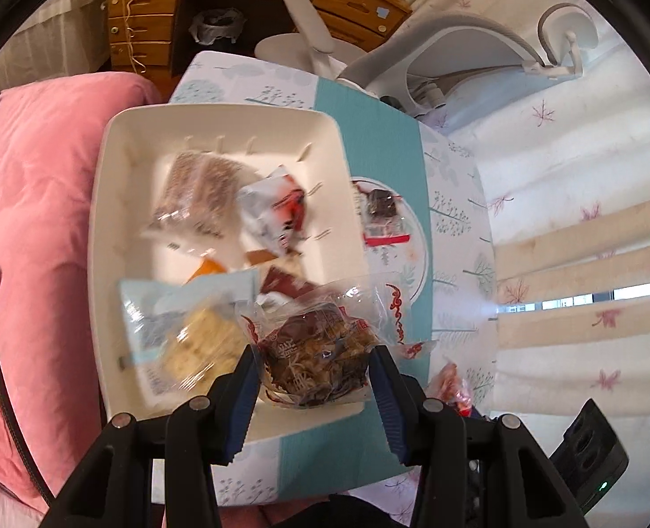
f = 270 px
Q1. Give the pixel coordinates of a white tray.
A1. column 110, row 169

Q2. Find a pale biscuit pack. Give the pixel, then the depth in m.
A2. column 190, row 338, 0.195 m

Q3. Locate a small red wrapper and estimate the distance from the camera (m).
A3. column 451, row 381, 0.159 m

